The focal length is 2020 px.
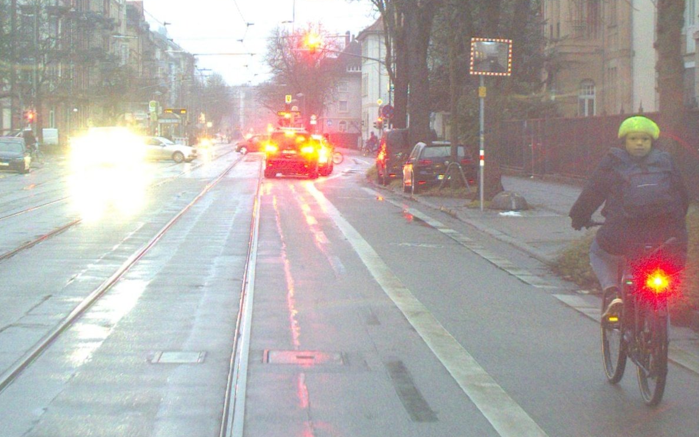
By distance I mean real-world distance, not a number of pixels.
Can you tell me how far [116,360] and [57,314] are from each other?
3.64 m

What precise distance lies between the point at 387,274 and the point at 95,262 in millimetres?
3567

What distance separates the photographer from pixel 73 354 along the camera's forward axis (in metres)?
13.9

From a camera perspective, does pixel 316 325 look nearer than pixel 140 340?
No

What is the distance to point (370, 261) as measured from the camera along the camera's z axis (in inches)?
976

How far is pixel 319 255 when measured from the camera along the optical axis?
2557cm

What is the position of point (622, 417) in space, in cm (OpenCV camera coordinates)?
(155, 112, 1153)

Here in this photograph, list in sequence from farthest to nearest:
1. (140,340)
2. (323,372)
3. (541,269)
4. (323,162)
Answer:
(323,162) → (541,269) → (140,340) → (323,372)

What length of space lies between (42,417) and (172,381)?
5.78 feet

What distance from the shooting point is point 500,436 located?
34.8 feet

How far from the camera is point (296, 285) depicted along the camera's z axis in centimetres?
2033

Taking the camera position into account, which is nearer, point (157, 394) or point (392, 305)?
point (157, 394)

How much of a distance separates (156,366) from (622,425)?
11.2ft

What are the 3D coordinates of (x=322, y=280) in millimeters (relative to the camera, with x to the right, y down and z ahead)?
(-284, 654, 21489)

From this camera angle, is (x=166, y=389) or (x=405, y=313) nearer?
(x=166, y=389)

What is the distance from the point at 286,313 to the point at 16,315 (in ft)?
7.64

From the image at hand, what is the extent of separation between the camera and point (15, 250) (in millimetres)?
25954

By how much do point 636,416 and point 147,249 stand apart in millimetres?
15450

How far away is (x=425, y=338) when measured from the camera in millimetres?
15559

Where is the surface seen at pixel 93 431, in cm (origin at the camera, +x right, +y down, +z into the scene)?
(-136, 112, 1067)

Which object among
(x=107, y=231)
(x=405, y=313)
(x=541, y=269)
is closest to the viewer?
(x=405, y=313)

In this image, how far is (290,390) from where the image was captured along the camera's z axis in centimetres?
1219

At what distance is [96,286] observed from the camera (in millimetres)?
19767
